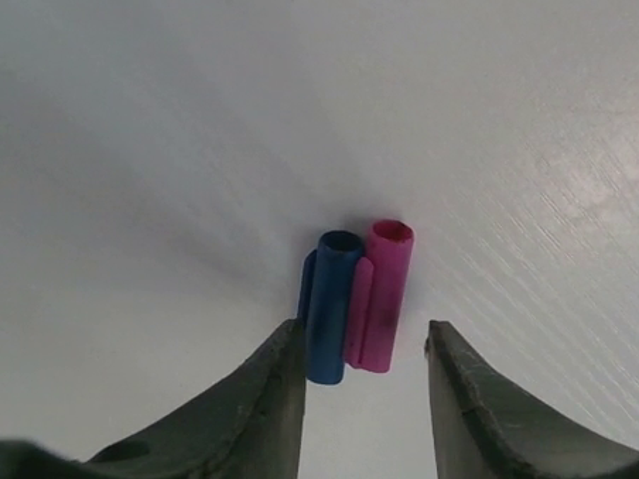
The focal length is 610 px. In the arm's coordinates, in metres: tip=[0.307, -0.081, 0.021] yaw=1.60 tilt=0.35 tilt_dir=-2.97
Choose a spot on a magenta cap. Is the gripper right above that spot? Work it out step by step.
Magenta cap: at (380, 271)
Spot straight below the gripper: (368, 323)
Gap right in the image ≈ 0.003 m
Gap up in the image ≈ 0.015 m
Image right, in the arm's axes = (cos(yaw), sin(yaw)) = (cos(1.60), sin(1.60)) = (-0.029, 1.000)
Image up, in the arm's axes = (-sin(yaw), cos(yaw)) = (-1.000, -0.029)
Move = gap right × image right + gap up × image up = 0.003 × (-0.029, 1.000) + 0.015 × (-1.000, -0.029) = (-0.015, 0.003) m
New position = tip + move = (0.307, -0.081) + (-0.015, 0.003) = (0.292, -0.078) m
Distance to move = √((-0.015)² + 0.003²) = 0.015 m
Lined up (within 0.02 m)? 0.015 < 0.02, so yes
